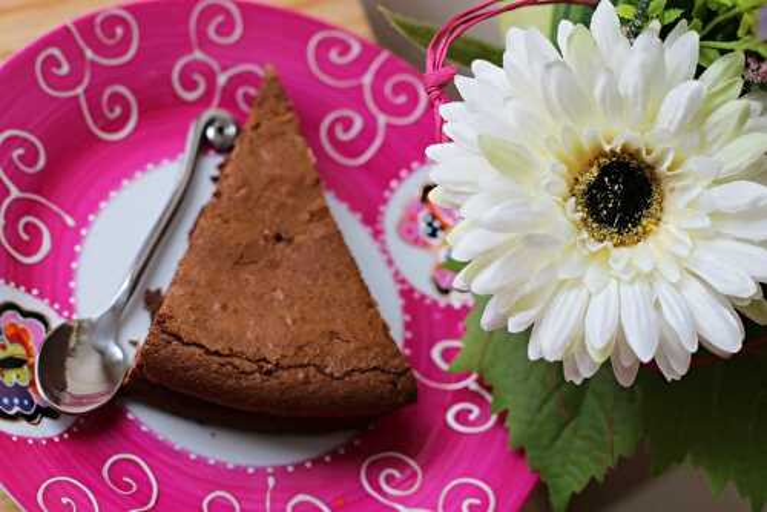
Tell me the distance between the camera and the silver spoon. I need it in m. Roughly is fine.
0.48 m

Out of the surface at column 717, row 292 and the green leaf near column 456, row 49, which one is the farther away?
the green leaf near column 456, row 49

How much is the distance from the green leaf near column 456, row 49 to the surface at column 2, row 108? I need it in m. Roughly is fine.
0.15 m

